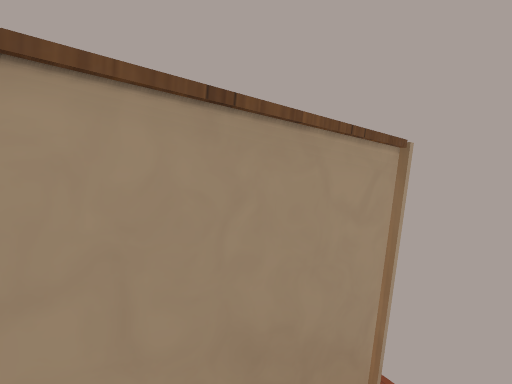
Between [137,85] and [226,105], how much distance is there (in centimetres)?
37.7

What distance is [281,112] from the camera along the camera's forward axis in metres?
1.402

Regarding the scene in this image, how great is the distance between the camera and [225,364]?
1.456 m

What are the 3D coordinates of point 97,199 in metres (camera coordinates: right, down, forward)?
(-0.594, 0.028, 1.032)

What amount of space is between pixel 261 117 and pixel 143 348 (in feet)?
3.919

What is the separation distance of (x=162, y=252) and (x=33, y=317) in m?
0.473

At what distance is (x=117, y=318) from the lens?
1123mm

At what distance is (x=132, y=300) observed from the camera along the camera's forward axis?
1148 millimetres

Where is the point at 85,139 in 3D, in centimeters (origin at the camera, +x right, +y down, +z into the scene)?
(-61.1, -18.8, 98.8)

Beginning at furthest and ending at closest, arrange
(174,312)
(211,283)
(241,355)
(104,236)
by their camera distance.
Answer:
(241,355)
(211,283)
(174,312)
(104,236)

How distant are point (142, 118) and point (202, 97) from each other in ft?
0.846

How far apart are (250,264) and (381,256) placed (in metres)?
1.258

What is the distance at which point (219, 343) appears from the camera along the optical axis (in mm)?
1419

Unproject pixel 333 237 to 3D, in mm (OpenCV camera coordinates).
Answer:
(514, 302, 1828)

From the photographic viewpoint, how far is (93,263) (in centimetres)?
105.0

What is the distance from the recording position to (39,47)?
0.851 m

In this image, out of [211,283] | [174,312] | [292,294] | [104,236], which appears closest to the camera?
[104,236]

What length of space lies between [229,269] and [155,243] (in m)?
0.409

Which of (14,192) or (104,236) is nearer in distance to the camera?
(14,192)

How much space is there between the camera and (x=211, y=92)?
1.180 metres

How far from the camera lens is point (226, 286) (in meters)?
1.401

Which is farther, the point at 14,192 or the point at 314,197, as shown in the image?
the point at 314,197
